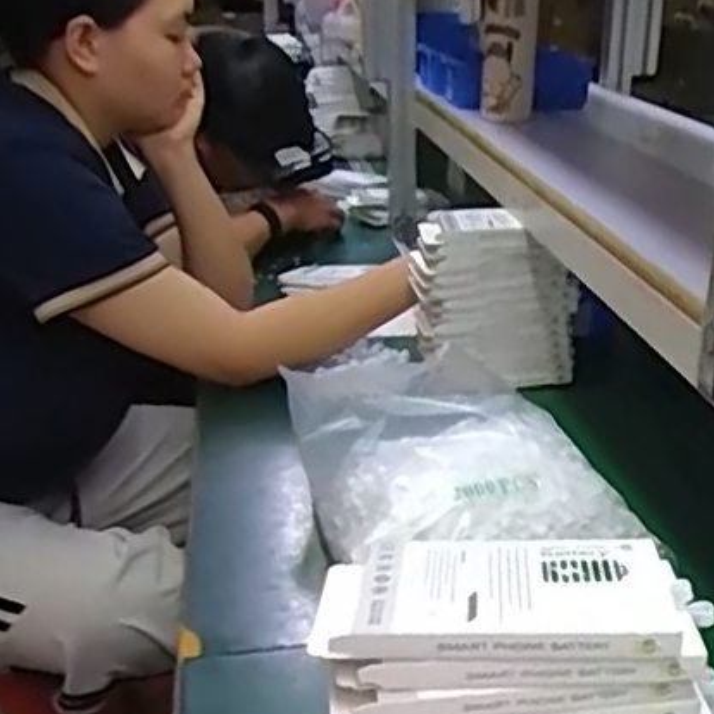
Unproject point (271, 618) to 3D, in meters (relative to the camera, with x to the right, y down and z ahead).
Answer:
(-0.059, 0.183, 0.695)

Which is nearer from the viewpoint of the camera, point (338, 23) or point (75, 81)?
point (75, 81)

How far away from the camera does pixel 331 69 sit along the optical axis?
230.5 cm

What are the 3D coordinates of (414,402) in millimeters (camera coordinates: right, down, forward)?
(48, 38, 813)

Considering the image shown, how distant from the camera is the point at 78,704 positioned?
921 mm

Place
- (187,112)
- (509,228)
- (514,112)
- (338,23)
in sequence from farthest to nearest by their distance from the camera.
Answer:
(338,23), (514,112), (187,112), (509,228)

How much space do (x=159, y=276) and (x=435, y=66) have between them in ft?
2.064

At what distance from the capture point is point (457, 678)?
40.0 cm

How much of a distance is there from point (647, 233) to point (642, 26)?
371 millimetres

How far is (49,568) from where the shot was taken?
0.915 metres

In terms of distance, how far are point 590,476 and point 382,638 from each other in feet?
1.190

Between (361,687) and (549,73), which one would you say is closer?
(361,687)

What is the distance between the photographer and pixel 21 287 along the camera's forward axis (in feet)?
3.385

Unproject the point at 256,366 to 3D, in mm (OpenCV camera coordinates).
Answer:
(-105, 11, 1064)

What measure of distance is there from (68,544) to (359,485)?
14.09 inches

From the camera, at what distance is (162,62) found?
101.3 centimetres

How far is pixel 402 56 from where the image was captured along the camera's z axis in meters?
1.500

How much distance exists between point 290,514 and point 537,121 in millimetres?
665

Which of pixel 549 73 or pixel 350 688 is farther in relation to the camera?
pixel 549 73

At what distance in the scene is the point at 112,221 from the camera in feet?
3.384

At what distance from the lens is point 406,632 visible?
403 mm

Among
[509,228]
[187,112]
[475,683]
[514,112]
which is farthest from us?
[514,112]

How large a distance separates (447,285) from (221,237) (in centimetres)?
37.6
